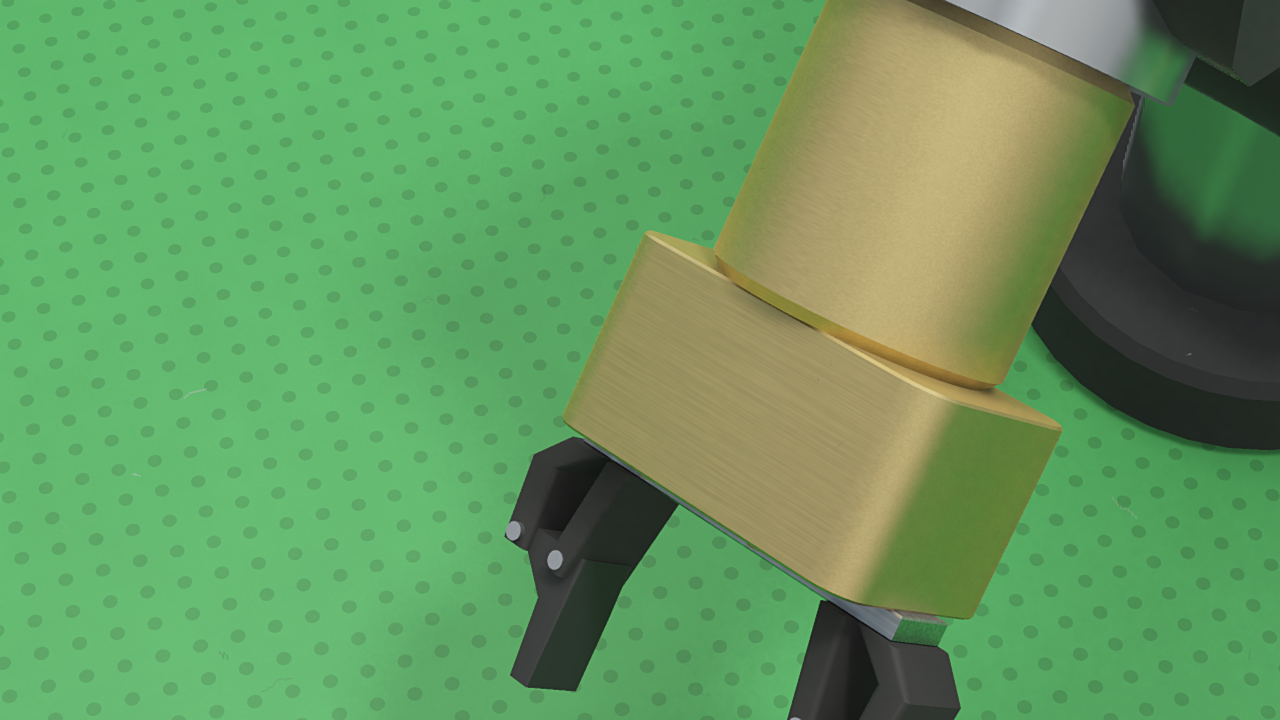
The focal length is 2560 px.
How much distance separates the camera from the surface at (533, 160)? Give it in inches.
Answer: 33.8 inches
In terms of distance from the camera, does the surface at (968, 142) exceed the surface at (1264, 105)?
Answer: no
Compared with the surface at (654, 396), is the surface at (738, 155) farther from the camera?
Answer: yes
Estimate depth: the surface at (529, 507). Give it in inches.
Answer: 23.6 inches
